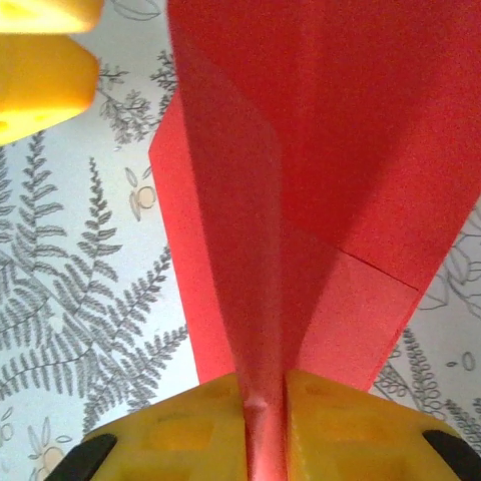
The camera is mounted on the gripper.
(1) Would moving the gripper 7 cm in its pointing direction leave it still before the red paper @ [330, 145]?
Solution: No.
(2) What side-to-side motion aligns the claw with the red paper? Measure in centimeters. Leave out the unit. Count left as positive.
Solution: -1.8
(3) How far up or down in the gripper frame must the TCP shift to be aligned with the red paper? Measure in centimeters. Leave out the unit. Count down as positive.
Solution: -5.0
